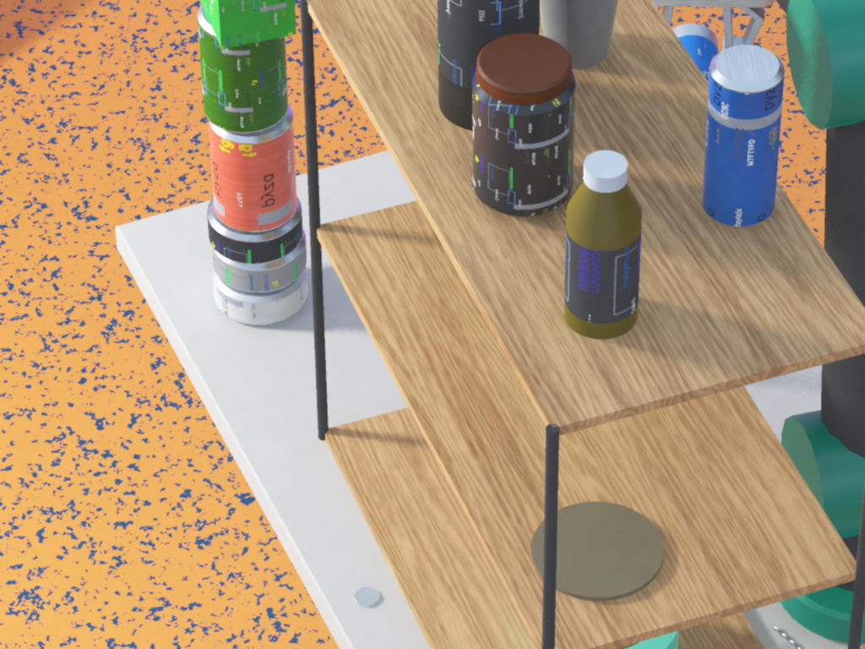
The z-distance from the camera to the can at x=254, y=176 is 3.2 m.
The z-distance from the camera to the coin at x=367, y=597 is 3.0 m.
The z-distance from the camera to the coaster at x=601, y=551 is 2.7 m.
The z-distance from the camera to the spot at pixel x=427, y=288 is 2.9 m.
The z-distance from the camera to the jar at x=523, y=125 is 2.6 m.
